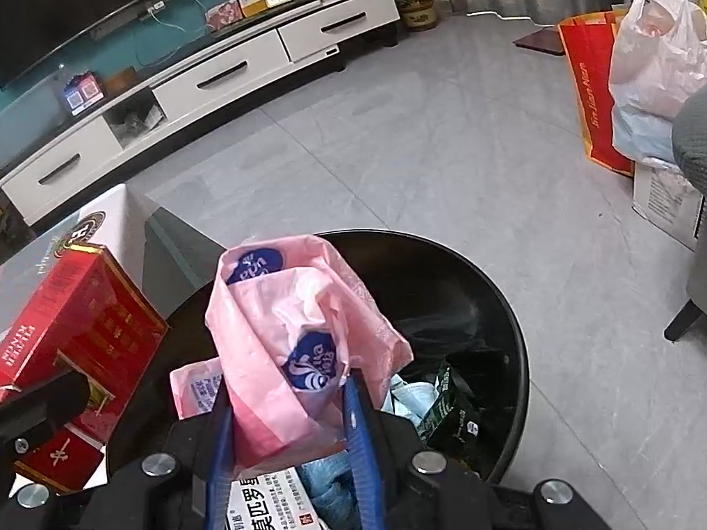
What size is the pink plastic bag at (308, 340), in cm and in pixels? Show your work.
Actual size ≈ 6.3 cm
Opposite edges: (286, 237), (333, 452)
Size in pixels = √((333 − 286)² + (452 − 237)²) = 220 px
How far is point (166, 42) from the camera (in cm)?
175.6
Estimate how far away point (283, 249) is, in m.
0.126
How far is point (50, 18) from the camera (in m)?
1.473
